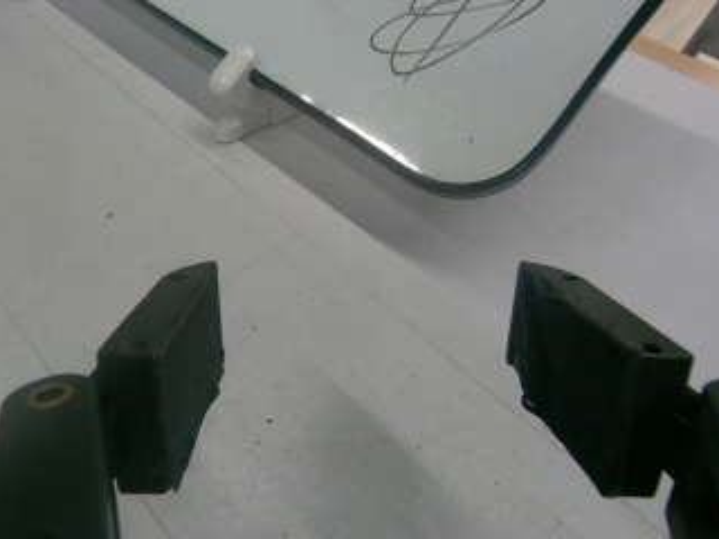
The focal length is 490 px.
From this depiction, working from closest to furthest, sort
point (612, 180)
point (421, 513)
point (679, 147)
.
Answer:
point (421, 513)
point (612, 180)
point (679, 147)

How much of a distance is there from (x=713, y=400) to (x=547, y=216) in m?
0.16

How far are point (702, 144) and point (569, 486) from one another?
22.9cm

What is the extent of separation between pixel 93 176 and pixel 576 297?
0.18 meters

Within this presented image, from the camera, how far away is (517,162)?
0.530 ft

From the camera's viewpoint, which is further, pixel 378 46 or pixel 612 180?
pixel 612 180

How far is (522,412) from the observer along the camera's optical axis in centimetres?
15.4

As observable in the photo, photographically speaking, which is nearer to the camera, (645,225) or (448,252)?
(448,252)

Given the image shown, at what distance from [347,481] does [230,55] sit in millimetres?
162

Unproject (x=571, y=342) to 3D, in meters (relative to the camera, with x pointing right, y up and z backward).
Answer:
(0.035, -0.012, -0.083)

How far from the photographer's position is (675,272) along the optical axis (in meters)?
0.21

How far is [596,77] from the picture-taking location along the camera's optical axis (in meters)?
0.16

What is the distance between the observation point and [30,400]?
0.06 m

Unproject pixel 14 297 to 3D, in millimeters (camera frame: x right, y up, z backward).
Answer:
(-109, -9, -145)

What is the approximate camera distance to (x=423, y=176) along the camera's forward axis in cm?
17.0

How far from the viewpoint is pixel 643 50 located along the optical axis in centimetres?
39.6

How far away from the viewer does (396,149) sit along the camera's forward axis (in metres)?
0.17

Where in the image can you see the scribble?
[452, 23]
